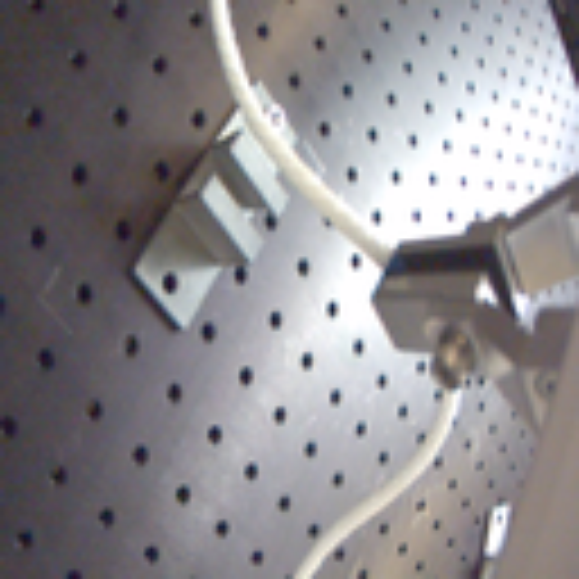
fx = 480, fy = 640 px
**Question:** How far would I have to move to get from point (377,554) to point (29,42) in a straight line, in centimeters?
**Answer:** It comes to 27 centimeters.

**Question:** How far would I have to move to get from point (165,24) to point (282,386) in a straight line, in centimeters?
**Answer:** It comes to 14 centimeters.

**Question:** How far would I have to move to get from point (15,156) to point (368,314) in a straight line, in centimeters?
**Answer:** It comes to 18 centimeters.

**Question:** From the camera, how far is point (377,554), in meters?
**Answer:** The depth is 0.27 meters.

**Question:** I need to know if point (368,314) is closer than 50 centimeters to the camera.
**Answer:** yes

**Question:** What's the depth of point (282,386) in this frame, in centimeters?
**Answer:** Close to 23 centimeters.

